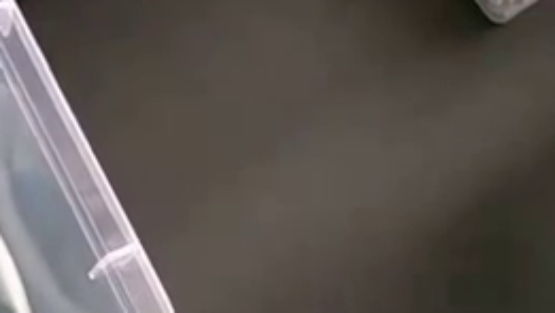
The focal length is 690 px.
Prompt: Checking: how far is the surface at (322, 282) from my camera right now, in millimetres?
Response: about 391mm

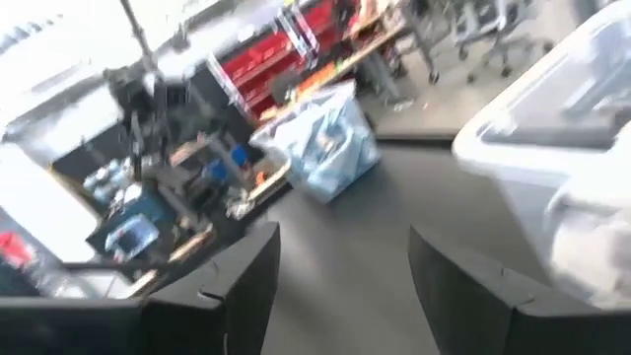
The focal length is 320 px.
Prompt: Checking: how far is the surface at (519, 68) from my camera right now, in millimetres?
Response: about 2721mm

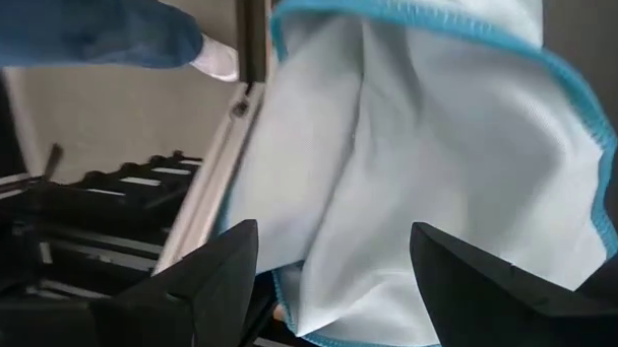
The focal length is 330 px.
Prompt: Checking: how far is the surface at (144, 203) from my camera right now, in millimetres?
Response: about 259mm

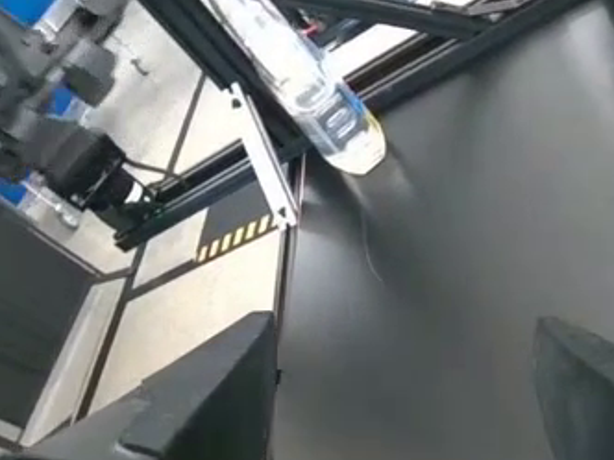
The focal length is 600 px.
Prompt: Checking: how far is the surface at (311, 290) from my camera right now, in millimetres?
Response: about 503mm

